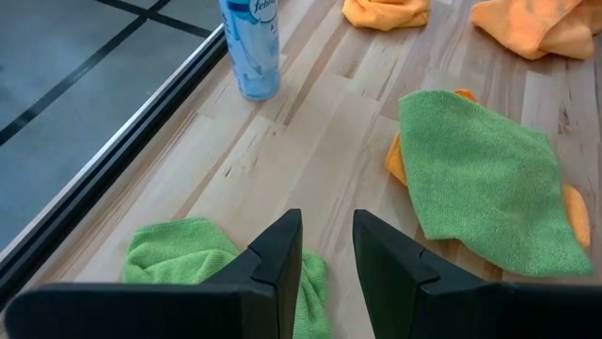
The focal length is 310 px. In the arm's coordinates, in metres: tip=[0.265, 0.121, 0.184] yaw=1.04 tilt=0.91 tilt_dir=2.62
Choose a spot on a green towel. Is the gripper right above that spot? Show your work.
Green towel: at (483, 174)
Spot straight below the gripper: (319, 305)
Gap right in the picture ≈ 0.159 m
Gap up in the picture ≈ 0.108 m
Picture right, in the arm's axes = (cos(yaw), sin(yaw)) = (cos(1.04), sin(1.04)) = (0.506, 0.862)
Picture up, in the arm's axes = (-sin(yaw), cos(yaw)) = (-0.862, 0.506)
Move = gap right · picture right + gap up · picture up = 0.159 · (0.506, 0.862) + 0.108 · (-0.862, 0.506) = (-0.013, 0.192) m
New position = tip + move = (0.265, 0.121) + (-0.013, 0.192) = (0.252, 0.313) m
Distance to move = √((-0.013)² + 0.192²) = 0.192 m
Lined up (within 0.02 m)? 0.192 ≥ 0.02, so no
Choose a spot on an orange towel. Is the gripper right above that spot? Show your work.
Orange towel: at (576, 208)
Spot straight below the gripper: (319, 305)
Gap right in the picture ≈ 0.269 m
Gap up in the picture ≈ 0.091 m
Picture right, in the arm's axes = (cos(yaw), sin(yaw)) = (cos(1.04), sin(1.04)) = (0.506, 0.862)
Picture up, in the arm's axes = (-sin(yaw), cos(yaw)) = (-0.862, 0.506)
Move = gap right · picture right + gap up · picture up = 0.269 · (0.506, 0.862) + 0.091 · (-0.862, 0.506) = (0.058, 0.278) m
New position = tip + move = (0.265, 0.121) + (0.058, 0.278) = (0.323, 0.399) m
Distance to move = √(0.058² + 0.278²) = 0.284 m
Lined up (within 0.02 m)? 0.284 ≥ 0.02, so no
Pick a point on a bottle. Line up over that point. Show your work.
Bottle: at (249, 15)
Spot straight below the gripper: (319, 305)
Gap right in the picture ≈ -0.062 m
Gap up in the picture ≈ 0.243 m
Picture right, in the arm's axes = (cos(yaw), sin(yaw)) = (cos(1.04), sin(1.04)) = (0.506, 0.862)
Picture up, in the arm's axes = (-sin(yaw), cos(yaw)) = (-0.862, 0.506)
Move = gap right · picture right + gap up · picture up = -0.062 · (0.506, 0.862) + 0.243 · (-0.862, 0.506) = (-0.241, 0.070) m
New position = tip + move = (0.265, 0.121) + (-0.241, 0.070) = (0.024, 0.191) m
Distance to move = √((-0.241)² + 0.070²) = 0.251 m
Already lined up (within 0.02 m)? 0.251 ≥ 0.02, so no
